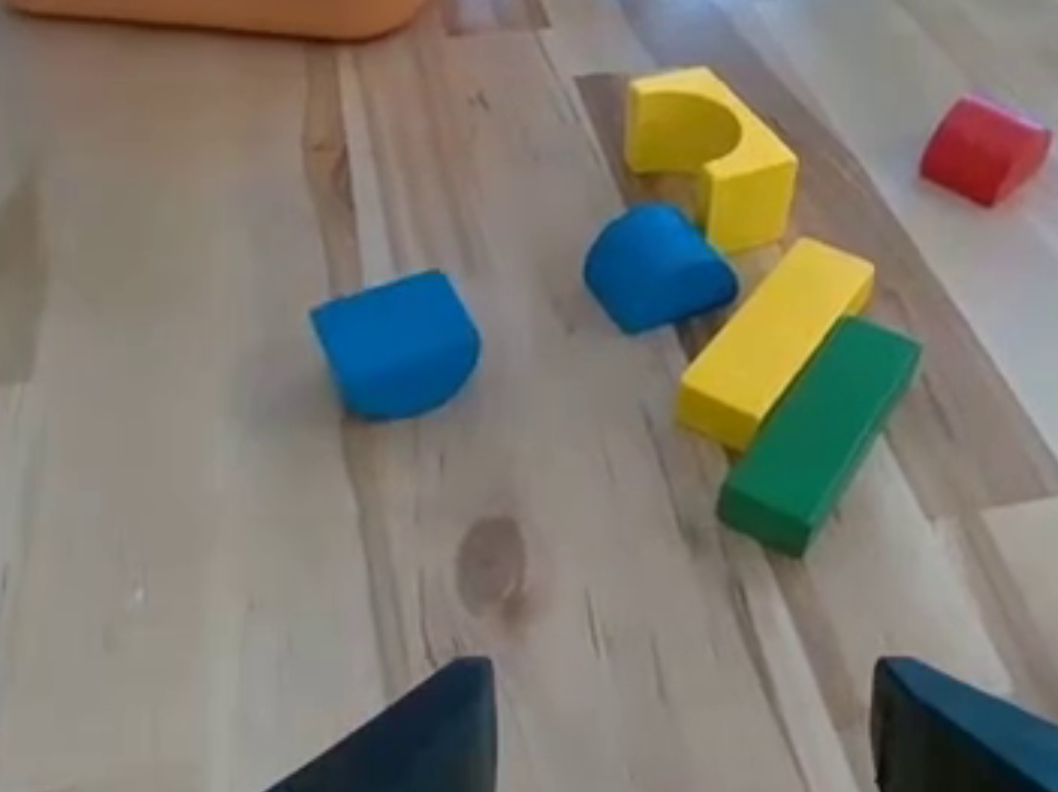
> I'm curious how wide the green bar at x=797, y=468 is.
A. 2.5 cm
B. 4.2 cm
A
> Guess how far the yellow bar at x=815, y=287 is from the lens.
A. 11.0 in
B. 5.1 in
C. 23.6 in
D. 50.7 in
A
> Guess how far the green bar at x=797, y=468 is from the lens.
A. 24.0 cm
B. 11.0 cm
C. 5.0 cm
A
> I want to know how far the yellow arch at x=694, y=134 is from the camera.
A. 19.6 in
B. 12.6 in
B
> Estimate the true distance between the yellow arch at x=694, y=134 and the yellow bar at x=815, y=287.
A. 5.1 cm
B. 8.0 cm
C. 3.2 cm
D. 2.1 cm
B
